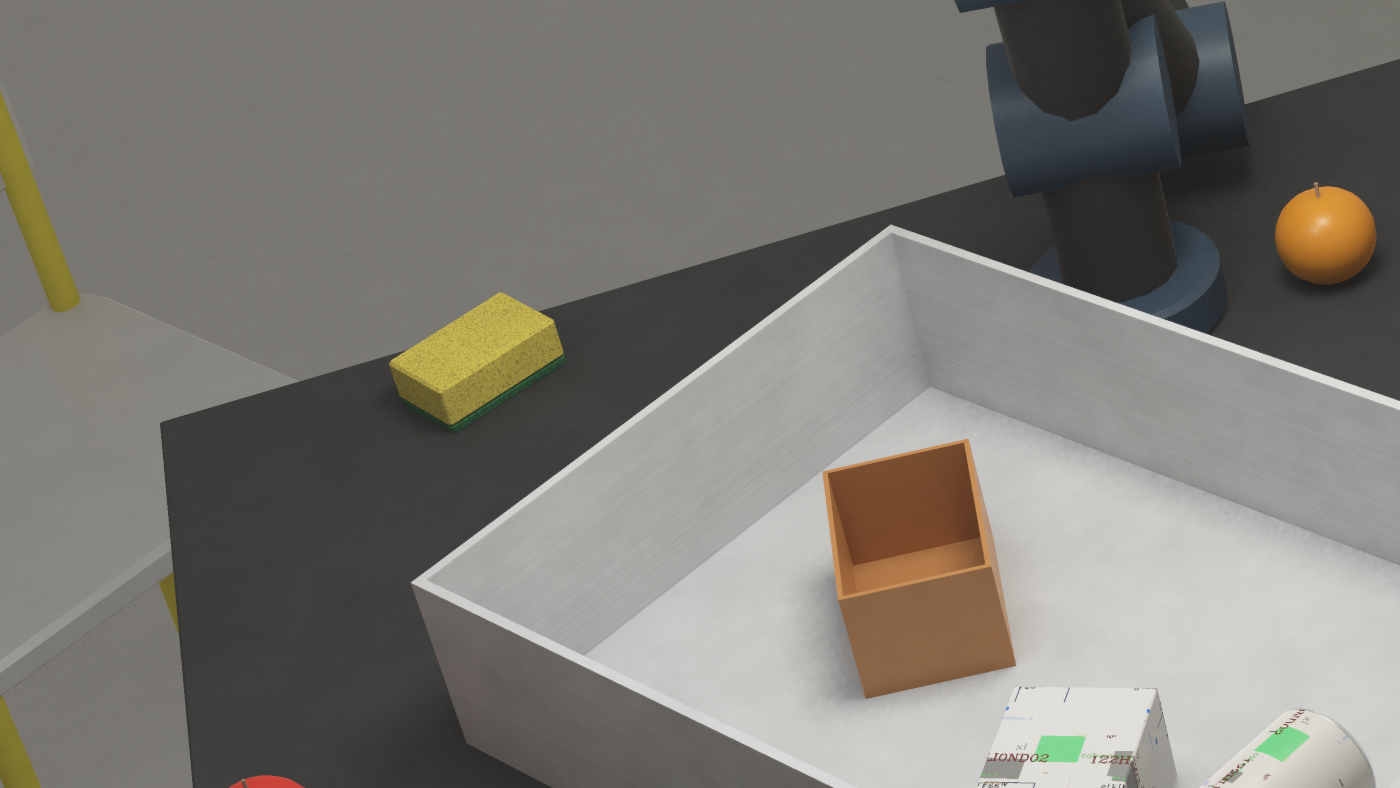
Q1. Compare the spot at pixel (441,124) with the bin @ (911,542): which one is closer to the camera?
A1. The nearer to the camera, of the spot at pixel (441,124) and the bin @ (911,542), is the bin @ (911,542).

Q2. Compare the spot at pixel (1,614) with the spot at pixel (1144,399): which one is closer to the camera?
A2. The nearer to the camera, of the spot at pixel (1,614) and the spot at pixel (1144,399), is the spot at pixel (1144,399).

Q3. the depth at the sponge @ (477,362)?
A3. The photo places the sponge @ (477,362) at a depth of 2.73 meters.

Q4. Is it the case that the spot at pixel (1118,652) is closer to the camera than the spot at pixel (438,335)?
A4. Yes.

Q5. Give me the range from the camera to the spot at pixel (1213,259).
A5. In this image, the depth of the spot at pixel (1213,259) is roughly 2.63 meters.

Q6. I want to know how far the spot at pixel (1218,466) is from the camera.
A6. The depth at the spot at pixel (1218,466) is 2.46 meters.

